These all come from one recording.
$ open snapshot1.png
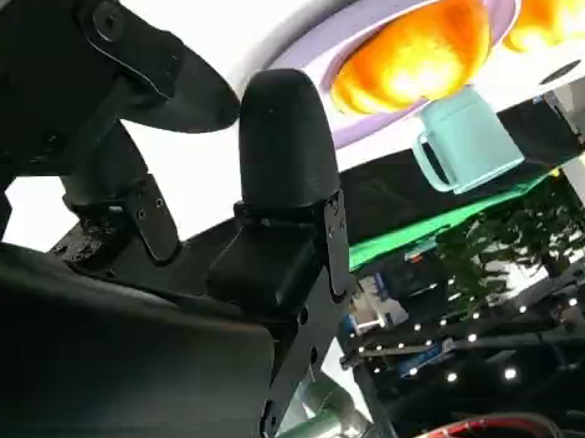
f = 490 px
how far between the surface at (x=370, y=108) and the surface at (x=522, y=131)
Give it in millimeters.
It comes to 898 millimetres.
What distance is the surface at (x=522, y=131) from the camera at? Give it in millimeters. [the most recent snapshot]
Somewhere near 1069 millimetres.
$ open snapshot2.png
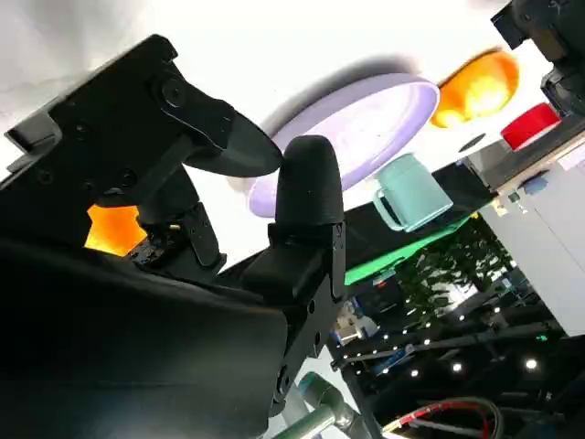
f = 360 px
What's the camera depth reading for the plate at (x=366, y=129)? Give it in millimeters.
That's 349 millimetres.
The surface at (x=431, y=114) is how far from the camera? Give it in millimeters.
Roughly 336 millimetres from the viewpoint.
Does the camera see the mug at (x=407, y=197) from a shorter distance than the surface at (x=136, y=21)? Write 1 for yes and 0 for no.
0
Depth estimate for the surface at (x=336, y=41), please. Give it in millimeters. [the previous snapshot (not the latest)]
222 millimetres from the camera.
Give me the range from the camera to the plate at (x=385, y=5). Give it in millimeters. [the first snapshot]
That's 223 millimetres.
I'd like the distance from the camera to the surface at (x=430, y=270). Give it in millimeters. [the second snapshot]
3943 millimetres, roughly.
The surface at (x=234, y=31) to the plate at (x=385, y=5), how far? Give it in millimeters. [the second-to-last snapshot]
They're about 71 millimetres apart.
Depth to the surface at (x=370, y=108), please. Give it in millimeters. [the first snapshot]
That's 303 millimetres.
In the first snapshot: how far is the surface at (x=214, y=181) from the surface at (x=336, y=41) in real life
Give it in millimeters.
237 millimetres
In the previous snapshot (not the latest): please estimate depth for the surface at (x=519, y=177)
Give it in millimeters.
Depth: 1087 millimetres.
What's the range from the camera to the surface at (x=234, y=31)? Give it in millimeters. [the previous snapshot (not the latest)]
Roughly 222 millimetres.
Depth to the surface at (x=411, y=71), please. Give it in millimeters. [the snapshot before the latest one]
It's 272 millimetres away.
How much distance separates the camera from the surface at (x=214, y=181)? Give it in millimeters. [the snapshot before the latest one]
About 436 millimetres from the camera.
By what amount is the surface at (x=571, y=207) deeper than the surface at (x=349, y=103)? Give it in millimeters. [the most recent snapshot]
Depth difference is 1948 millimetres.
